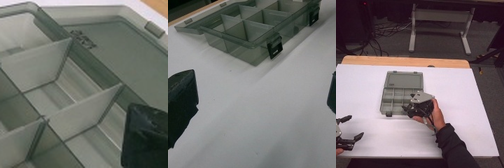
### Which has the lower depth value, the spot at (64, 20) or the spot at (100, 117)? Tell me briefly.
The spot at (100, 117), it seems.

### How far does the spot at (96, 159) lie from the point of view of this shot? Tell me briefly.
The spot at (96, 159) sits about 20.3 centimeters away.

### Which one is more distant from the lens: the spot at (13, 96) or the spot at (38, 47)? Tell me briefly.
The spot at (38, 47).

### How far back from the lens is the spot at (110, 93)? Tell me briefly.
It's about 19.5 centimeters away.

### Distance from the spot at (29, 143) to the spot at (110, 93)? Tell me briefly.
Around 6.1 centimeters, point to point.

